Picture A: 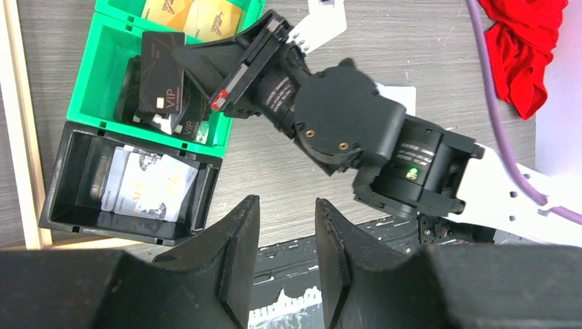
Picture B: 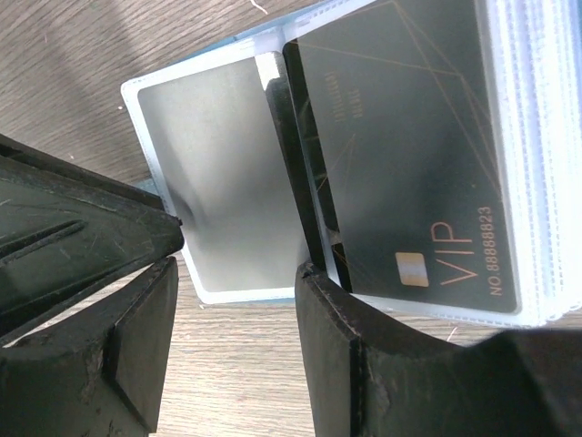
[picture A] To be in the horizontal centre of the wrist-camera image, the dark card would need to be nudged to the right.
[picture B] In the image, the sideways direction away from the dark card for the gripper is left.
